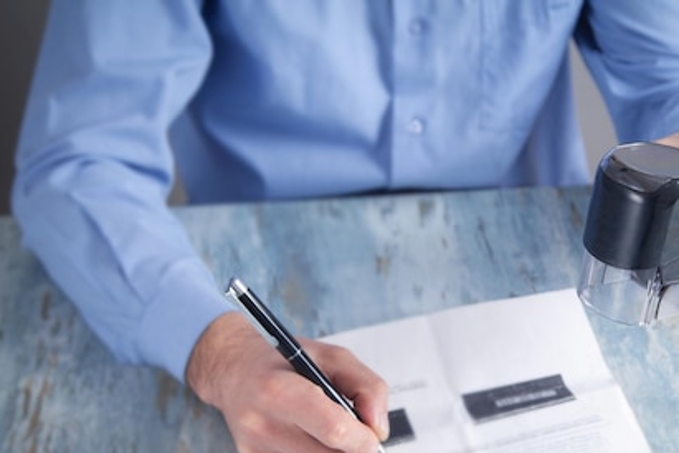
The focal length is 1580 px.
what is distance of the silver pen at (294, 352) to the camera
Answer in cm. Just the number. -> 79.8
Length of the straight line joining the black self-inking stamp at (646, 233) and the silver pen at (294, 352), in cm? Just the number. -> 18.6
